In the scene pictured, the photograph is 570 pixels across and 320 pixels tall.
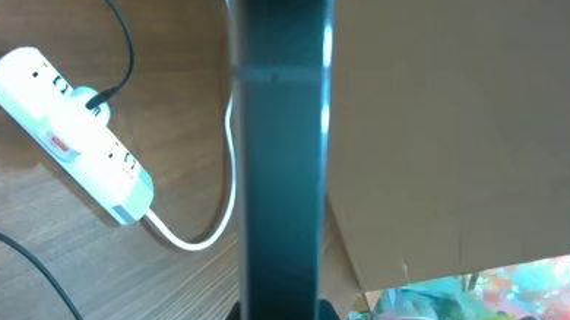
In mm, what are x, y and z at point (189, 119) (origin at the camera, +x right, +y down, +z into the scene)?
(-136, -58, 673)

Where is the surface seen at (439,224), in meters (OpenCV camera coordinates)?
(0.292, 0.122, 0.898)

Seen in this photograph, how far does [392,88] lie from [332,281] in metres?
0.38

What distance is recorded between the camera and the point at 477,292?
2318 millimetres

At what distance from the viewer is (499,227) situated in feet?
2.79

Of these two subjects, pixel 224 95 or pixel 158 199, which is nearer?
pixel 158 199

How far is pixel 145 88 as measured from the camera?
0.61 m

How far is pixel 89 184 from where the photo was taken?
1.586 feet

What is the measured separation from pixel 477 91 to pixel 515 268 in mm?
1734

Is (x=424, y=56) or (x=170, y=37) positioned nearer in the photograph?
(x=170, y=37)

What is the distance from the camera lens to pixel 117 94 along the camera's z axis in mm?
569

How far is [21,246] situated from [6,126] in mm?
112

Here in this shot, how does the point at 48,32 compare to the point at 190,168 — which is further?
the point at 190,168

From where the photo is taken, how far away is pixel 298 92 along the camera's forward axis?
0.05 m

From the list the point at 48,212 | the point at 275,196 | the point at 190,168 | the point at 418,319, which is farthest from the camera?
the point at 418,319

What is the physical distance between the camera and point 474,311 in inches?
90.20

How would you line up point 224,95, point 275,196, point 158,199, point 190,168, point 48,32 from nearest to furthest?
point 275,196 < point 48,32 < point 158,199 < point 190,168 < point 224,95

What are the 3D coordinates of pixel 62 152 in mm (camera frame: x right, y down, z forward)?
(-206, -7, 438)

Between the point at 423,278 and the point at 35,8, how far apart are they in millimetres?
806

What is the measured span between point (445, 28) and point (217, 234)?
1.684ft

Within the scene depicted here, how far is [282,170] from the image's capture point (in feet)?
0.17

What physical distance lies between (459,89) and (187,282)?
0.55 metres

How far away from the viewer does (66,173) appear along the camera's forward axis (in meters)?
0.48
